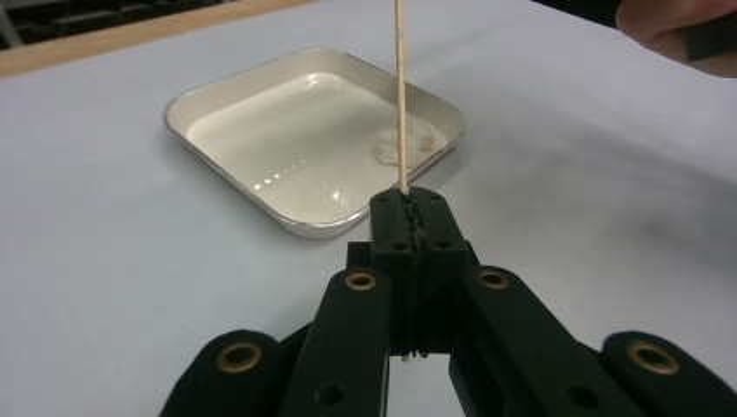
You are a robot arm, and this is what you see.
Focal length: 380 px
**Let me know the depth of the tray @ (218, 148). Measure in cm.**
About 23.5 centimetres.

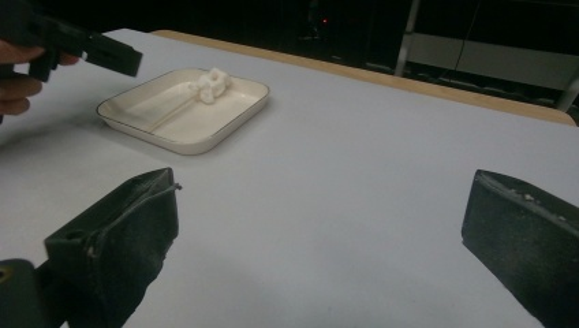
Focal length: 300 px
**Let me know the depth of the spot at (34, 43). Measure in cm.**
About 23.5 centimetres.

